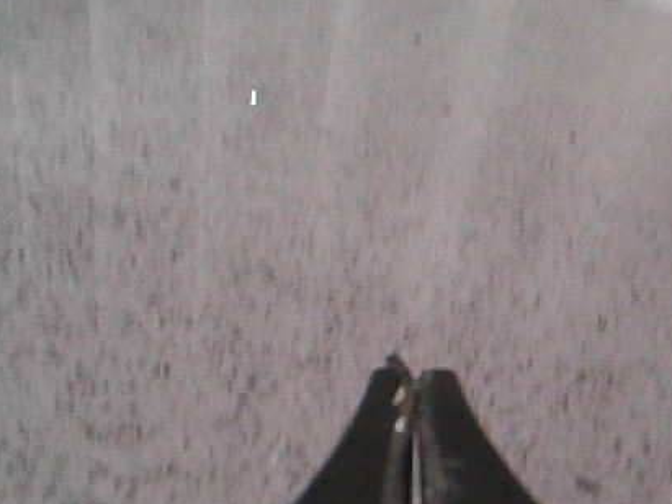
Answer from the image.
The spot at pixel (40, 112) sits 12.1 inches from the camera.
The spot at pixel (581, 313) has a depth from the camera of 9.8 inches.
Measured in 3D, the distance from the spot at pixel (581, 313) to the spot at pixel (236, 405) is 4.5 inches.
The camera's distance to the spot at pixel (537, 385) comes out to 8.7 inches.
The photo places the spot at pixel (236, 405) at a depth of 8.0 inches.
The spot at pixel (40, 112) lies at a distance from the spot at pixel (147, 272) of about 4.1 inches.
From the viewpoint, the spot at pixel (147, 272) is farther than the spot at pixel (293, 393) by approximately 1.3 inches.
